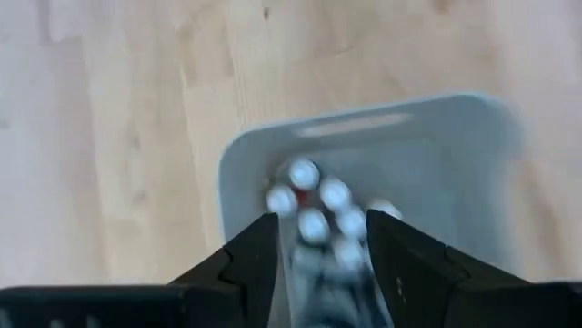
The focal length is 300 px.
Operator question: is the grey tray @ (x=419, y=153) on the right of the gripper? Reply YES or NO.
YES

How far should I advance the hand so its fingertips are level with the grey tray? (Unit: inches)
3.7

